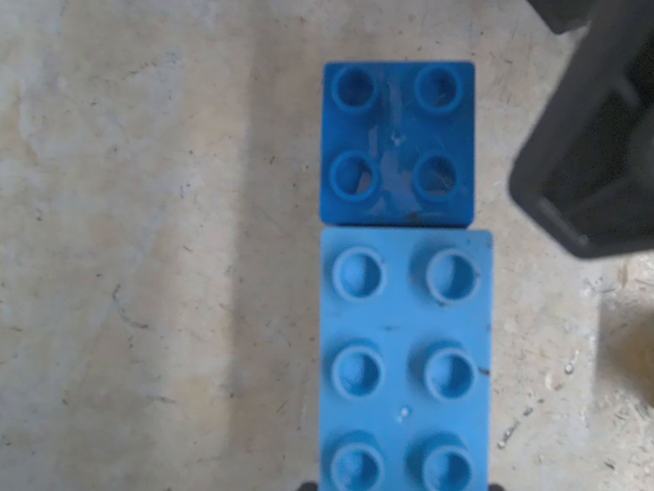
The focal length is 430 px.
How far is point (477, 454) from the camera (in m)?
0.072
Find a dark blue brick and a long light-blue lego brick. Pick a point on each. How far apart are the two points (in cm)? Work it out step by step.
Dark blue brick: pixel (397, 144), depth ~ 7.6 cm
Long light-blue lego brick: pixel (406, 411), depth ~ 7.3 cm
Gap in the image plane ~ 4.3 cm
Depth gap = 7.6 - 7.3 = 0.3 cm
Straight-line distance = sqrt(gap in the image plane**2 + depth gap**2) = sqrt(4.3**2 + 0.3**2) = 4.3 cm
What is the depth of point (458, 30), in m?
0.138
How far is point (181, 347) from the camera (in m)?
0.142
